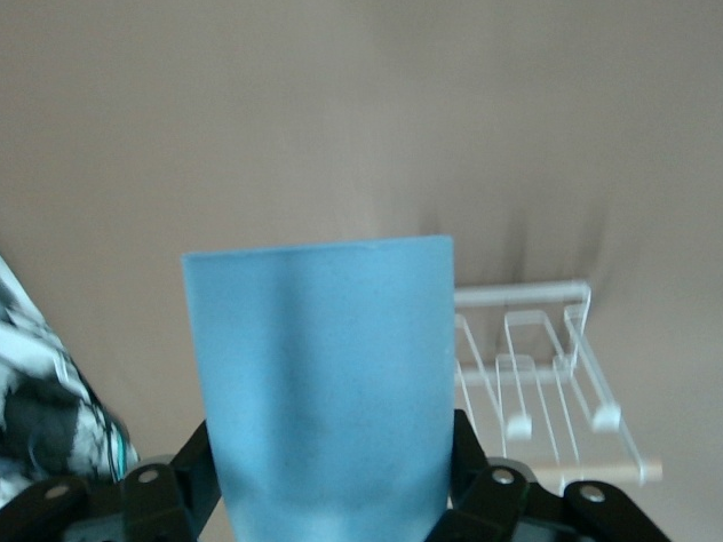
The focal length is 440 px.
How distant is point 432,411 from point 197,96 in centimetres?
35.2

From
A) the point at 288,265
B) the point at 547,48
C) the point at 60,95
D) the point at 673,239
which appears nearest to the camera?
the point at 288,265

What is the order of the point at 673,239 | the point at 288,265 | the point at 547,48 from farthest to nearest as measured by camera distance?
the point at 673,239, the point at 547,48, the point at 288,265

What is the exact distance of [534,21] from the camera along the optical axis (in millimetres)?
331

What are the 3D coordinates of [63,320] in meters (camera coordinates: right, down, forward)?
(-0.358, 0.060, 0.532)

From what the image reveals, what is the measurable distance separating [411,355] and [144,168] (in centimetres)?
39.0

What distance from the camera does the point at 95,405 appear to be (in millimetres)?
626

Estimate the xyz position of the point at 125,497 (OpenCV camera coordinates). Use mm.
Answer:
(-54, 52, 101)

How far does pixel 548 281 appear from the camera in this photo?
0.47m

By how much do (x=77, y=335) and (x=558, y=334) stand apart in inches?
22.92

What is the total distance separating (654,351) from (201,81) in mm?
568

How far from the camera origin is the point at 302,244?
1.489 feet

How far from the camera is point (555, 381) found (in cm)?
56.0

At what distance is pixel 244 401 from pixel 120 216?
40.7 cm

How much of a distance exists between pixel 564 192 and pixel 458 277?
0.434 ft

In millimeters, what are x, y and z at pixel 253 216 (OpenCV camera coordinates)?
(-106, -53, 438)

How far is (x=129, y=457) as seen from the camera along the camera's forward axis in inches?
27.49

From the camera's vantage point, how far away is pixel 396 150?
39.4 centimetres

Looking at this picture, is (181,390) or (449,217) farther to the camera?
(181,390)

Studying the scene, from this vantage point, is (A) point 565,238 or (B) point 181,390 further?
(B) point 181,390

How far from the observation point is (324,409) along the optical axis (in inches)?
4.11

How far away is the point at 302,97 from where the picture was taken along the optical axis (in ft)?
1.22

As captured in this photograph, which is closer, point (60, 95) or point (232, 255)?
point (232, 255)
